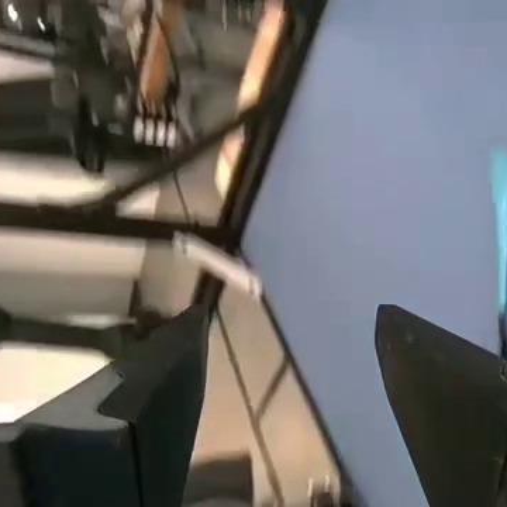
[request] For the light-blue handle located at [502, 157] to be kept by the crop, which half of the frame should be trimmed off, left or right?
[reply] left
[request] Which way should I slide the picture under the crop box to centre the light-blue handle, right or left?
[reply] left
